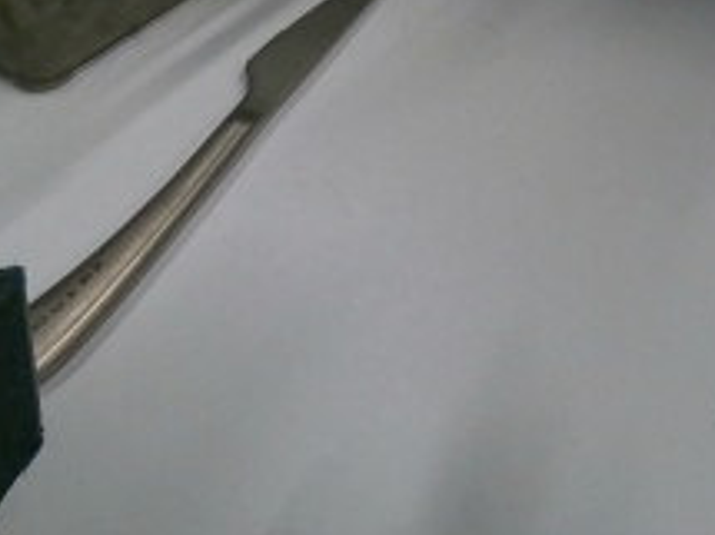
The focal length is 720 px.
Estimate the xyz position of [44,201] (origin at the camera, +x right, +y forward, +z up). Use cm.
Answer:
(-8.8, 19.8, 1.9)

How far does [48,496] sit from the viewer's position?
145 mm

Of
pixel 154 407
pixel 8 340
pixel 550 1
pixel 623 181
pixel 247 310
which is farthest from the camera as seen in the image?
pixel 550 1

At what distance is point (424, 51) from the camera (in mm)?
273

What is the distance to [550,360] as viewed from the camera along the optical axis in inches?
7.29

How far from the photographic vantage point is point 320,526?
0.149m

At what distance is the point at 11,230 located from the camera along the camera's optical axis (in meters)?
0.189

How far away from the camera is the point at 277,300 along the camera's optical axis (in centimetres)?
18.6

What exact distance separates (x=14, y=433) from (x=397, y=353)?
0.112 metres

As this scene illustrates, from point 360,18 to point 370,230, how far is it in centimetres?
11.6

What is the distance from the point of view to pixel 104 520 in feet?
0.471

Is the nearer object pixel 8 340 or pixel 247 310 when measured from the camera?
pixel 8 340

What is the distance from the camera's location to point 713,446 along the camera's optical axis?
0.576 feet

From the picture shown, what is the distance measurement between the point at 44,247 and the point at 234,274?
5.1 cm

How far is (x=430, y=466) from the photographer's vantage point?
6.36 inches

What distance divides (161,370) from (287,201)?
0.066 m

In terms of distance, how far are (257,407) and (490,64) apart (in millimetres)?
168

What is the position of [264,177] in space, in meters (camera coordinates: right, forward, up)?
(-0.028, 0.216, 0.027)

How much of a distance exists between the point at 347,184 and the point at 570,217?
0.224ft

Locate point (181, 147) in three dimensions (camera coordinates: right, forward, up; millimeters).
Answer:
(-55, 219, 37)

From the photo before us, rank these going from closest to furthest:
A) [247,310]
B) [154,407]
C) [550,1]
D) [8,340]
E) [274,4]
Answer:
[8,340]
[154,407]
[247,310]
[274,4]
[550,1]

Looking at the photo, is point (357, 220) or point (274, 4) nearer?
point (357, 220)

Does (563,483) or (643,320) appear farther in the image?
(643,320)
